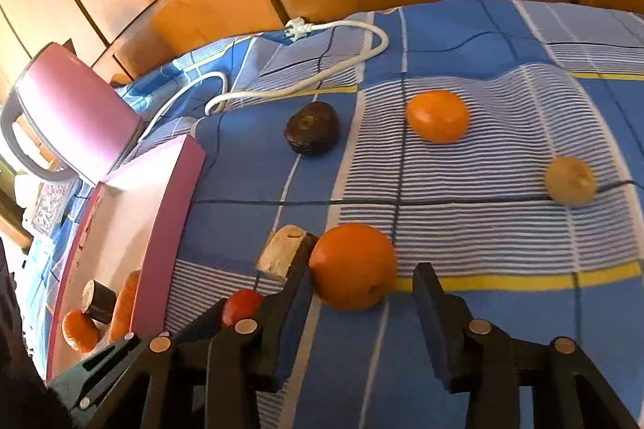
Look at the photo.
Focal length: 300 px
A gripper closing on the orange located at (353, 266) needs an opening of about 0.033 metres.
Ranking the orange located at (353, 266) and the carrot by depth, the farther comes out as the carrot.
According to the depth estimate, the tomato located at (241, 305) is 0.127 metres from the camera.
